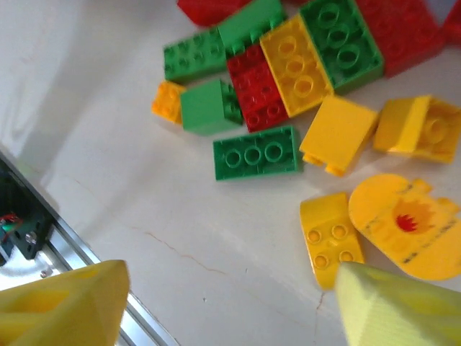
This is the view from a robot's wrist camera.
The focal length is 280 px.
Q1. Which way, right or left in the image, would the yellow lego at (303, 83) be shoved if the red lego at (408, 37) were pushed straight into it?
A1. left

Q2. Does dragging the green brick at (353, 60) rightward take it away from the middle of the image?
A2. yes

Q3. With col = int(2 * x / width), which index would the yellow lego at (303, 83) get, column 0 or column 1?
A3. column 1

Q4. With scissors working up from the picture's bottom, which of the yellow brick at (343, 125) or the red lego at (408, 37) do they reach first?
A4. the yellow brick

